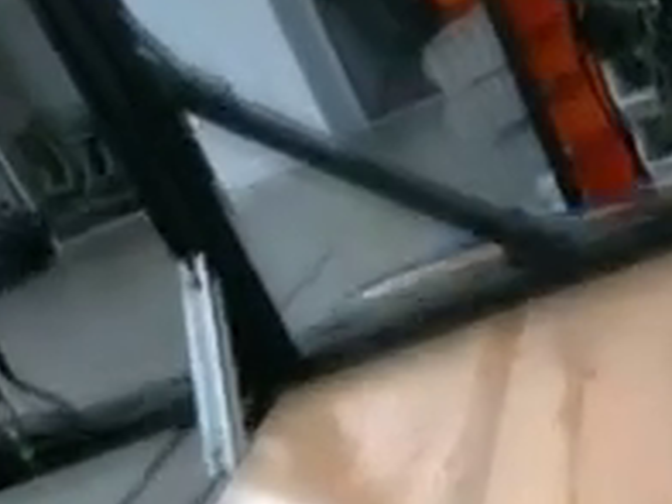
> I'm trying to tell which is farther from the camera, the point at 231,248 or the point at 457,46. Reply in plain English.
Comparing the point at 457,46 and the point at 231,248, the more distant object is the point at 457,46.
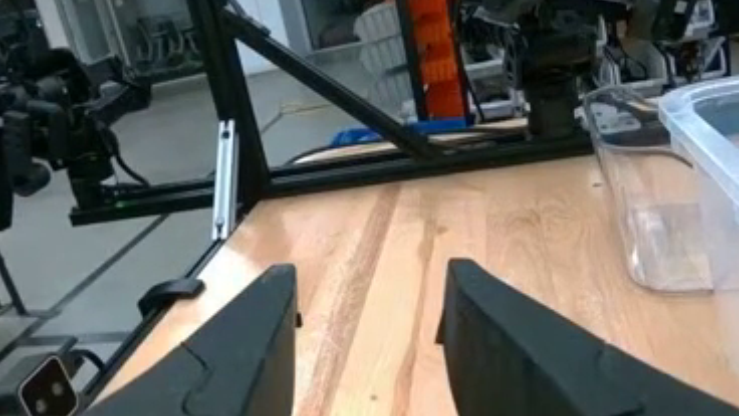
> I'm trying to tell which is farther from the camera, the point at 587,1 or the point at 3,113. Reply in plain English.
Comparing the point at 3,113 and the point at 587,1, the more distant object is the point at 3,113.
